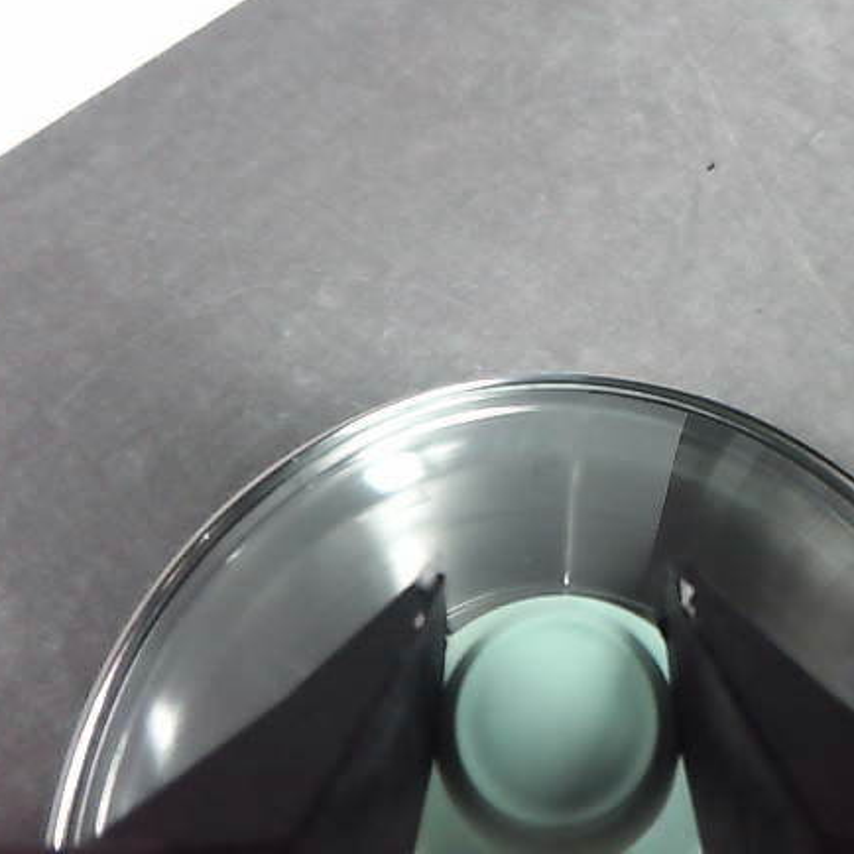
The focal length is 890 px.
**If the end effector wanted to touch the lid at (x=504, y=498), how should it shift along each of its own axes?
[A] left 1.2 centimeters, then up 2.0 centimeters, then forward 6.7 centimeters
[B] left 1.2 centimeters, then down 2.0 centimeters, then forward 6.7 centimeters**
[B] left 1.2 centimeters, then down 2.0 centimeters, then forward 6.7 centimeters

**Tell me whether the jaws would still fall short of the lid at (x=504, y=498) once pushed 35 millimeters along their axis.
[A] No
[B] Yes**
[B] Yes

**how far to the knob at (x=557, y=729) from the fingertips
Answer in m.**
0.019 meters

